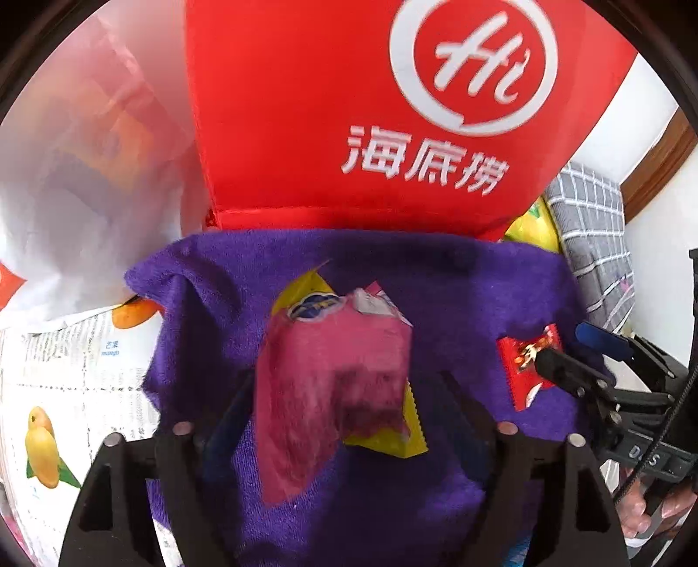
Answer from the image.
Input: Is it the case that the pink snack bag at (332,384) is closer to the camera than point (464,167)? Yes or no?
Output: Yes.
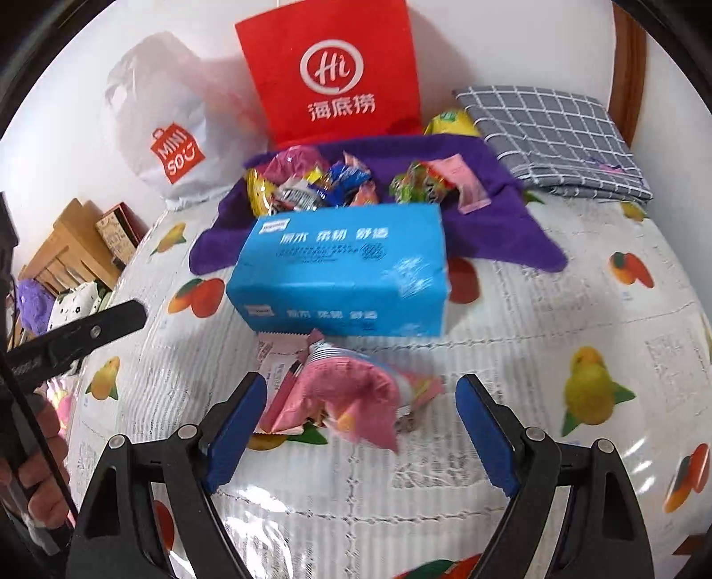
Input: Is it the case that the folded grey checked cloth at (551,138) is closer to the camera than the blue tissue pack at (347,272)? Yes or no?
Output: No.
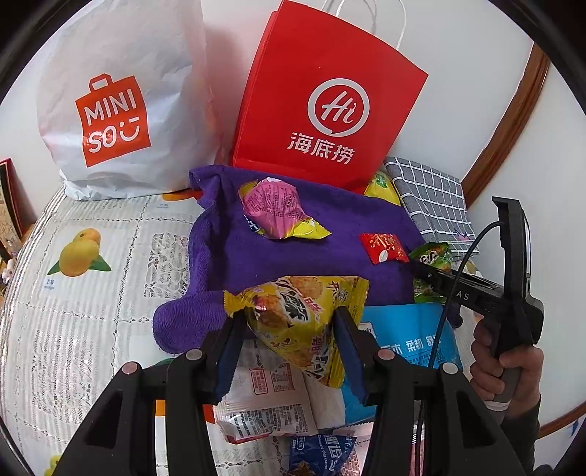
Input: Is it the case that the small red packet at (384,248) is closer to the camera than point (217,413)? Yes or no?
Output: No.
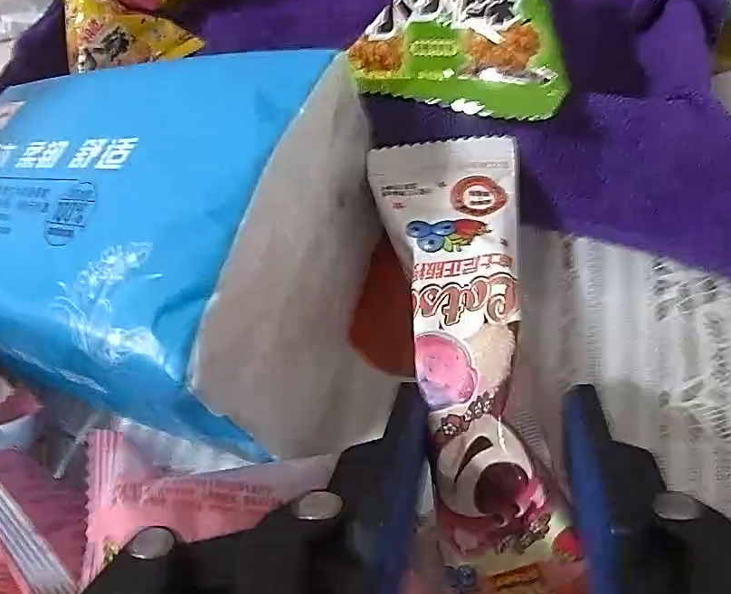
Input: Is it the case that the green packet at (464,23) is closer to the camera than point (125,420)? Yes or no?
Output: Yes.
